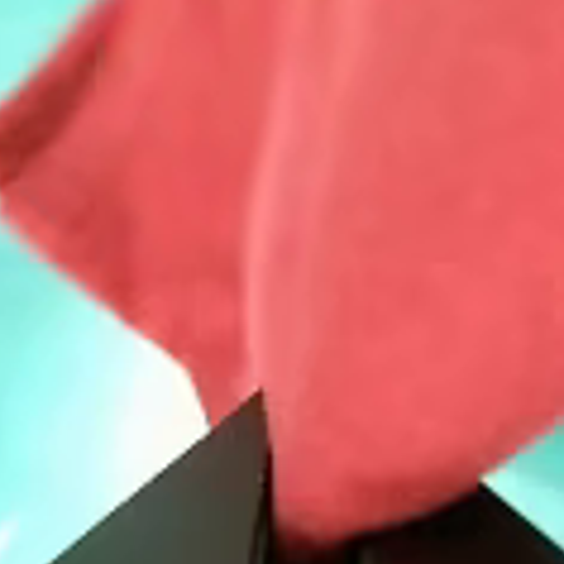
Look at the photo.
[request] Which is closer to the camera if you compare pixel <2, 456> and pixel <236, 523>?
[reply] pixel <236, 523>
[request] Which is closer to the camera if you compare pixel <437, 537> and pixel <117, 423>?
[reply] pixel <437, 537>
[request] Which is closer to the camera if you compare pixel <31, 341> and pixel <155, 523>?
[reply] pixel <155, 523>
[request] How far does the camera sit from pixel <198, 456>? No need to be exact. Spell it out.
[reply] fourteen centimetres
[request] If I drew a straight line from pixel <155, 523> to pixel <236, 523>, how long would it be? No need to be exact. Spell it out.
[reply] one centimetre
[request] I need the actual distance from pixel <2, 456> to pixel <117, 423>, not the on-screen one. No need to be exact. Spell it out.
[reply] five centimetres
